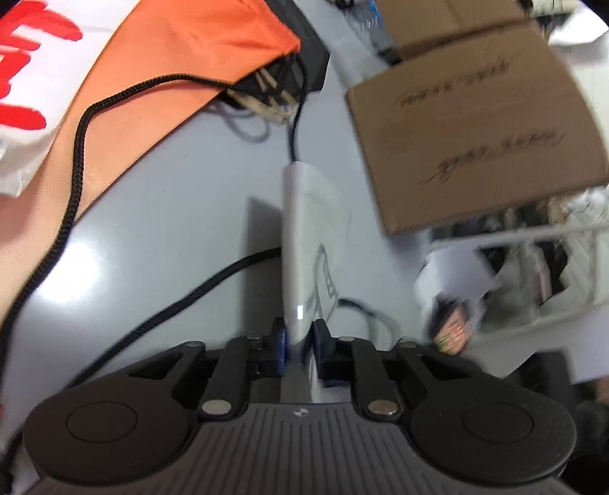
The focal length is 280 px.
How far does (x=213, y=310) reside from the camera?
148 mm

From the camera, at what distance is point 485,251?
0.501 metres

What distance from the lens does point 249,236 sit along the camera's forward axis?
0.181 m

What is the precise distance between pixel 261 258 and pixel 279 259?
0.018 m

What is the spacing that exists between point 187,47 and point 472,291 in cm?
60.1

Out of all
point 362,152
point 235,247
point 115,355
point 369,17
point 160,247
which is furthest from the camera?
point 369,17

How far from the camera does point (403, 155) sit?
1.118ft

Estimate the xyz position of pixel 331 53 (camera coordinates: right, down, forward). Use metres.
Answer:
(0.050, -0.354, 0.405)

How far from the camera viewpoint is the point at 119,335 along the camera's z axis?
0.341ft

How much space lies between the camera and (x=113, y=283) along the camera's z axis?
0.353ft

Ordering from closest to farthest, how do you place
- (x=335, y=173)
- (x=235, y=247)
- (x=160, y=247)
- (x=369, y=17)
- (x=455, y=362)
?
(x=455, y=362) < (x=160, y=247) < (x=235, y=247) < (x=335, y=173) < (x=369, y=17)

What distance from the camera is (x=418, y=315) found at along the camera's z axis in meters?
0.398

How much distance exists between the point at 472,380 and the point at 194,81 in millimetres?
197

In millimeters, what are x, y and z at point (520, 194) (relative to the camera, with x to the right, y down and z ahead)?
(255, -72, 255)

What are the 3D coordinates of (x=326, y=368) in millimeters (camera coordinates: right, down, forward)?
(8, 40, 95)

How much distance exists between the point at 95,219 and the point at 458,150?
363 millimetres

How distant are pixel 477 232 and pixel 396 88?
341 millimetres

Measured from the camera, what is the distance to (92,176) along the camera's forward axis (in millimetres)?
101

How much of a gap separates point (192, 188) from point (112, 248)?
0.061 metres

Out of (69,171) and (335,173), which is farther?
(335,173)

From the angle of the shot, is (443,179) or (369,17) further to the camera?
(369,17)

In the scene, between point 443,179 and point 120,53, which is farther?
point 443,179

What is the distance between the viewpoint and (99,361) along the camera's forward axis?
0.093 metres
